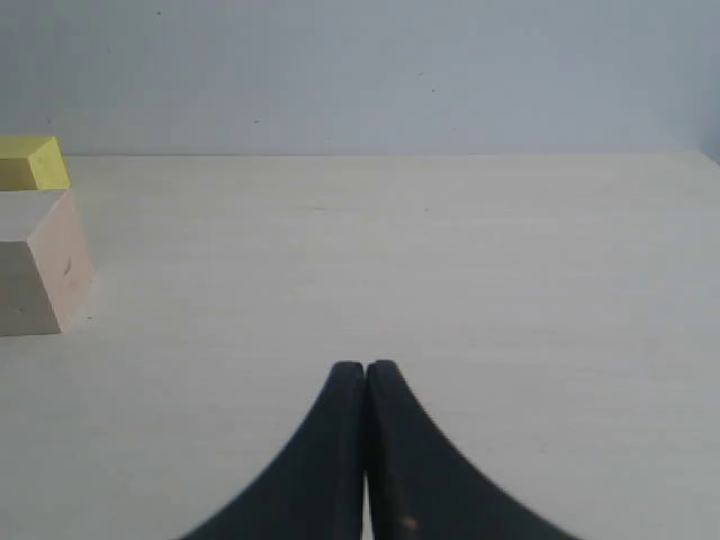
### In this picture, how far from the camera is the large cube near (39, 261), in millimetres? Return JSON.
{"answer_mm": 380}

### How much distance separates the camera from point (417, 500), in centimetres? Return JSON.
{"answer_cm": 6.9}

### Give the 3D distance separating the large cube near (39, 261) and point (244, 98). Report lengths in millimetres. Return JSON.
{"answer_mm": 341}

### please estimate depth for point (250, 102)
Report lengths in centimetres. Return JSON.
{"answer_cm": 65.8}

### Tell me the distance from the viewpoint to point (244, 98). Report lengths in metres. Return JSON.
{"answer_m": 0.654}

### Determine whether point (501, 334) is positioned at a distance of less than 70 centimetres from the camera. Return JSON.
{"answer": true}

